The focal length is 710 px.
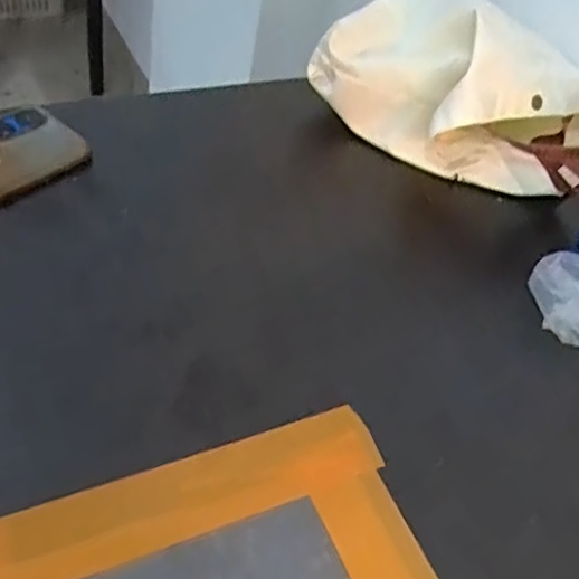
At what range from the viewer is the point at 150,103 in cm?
58.6

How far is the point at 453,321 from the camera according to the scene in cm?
53.7

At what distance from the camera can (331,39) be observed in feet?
1.97

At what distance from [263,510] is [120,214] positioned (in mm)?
234

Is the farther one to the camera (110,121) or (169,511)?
(110,121)

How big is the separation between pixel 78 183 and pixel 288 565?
0.31 m

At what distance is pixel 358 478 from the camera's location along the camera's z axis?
0.39 m

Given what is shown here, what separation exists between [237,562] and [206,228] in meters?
0.24

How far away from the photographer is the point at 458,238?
1.903ft

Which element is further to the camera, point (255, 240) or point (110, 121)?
point (110, 121)

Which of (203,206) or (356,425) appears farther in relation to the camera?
(203,206)

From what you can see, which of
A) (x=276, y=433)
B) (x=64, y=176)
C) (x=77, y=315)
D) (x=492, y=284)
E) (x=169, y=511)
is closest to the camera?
(x=169, y=511)

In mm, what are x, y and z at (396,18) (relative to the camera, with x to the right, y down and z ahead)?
(95, -242, 630)

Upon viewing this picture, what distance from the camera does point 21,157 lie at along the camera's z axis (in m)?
0.50

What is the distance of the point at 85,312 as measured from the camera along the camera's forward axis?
0.46 meters

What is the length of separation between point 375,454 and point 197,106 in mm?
345

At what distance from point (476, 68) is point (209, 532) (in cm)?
40.0

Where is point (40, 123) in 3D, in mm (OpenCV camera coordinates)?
(-192, -128, 536)

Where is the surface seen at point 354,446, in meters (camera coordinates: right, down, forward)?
(0.036, 0.088, 0.399)

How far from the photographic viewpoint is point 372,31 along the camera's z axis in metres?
0.62

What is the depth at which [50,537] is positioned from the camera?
33.2cm

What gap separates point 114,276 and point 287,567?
22.6 centimetres

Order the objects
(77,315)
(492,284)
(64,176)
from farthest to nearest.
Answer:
(492,284) > (64,176) > (77,315)
